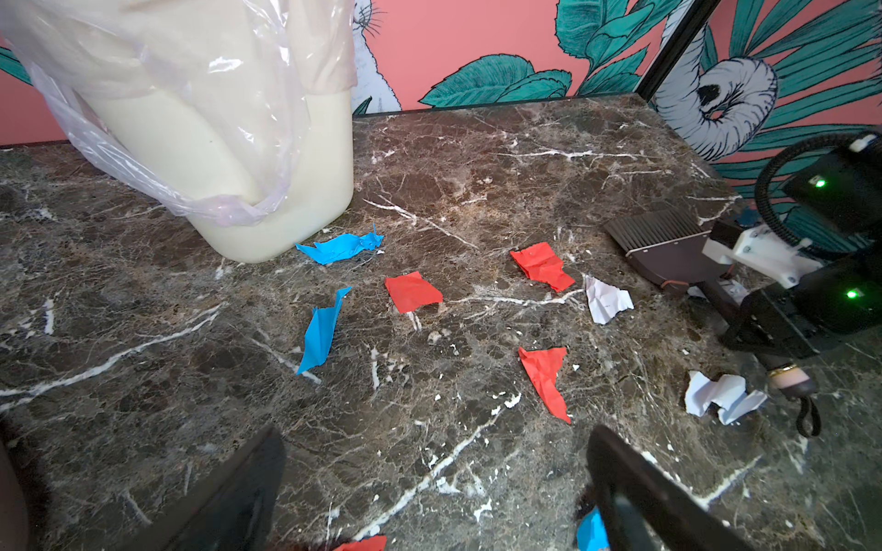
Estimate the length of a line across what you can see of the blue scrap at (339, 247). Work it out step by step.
Physical size: about 9.0 cm
Opposite edges: (308, 255), (383, 238)
Apparent size = sqrt((383 - 308)^2 + (255 - 238)^2) = 77 px
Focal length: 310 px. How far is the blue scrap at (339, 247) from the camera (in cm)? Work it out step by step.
Distance from the camera = focal length * physical size / apparent size = 310 * 9.0 / 77 = 36.2 cm
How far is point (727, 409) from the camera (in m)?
0.333
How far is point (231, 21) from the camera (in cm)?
18.2
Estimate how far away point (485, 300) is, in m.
0.377
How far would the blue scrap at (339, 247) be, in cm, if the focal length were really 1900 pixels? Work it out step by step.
Distance from the camera = focal length * physical size / apparent size = 1900 * 9.0 / 77 = 222.1 cm
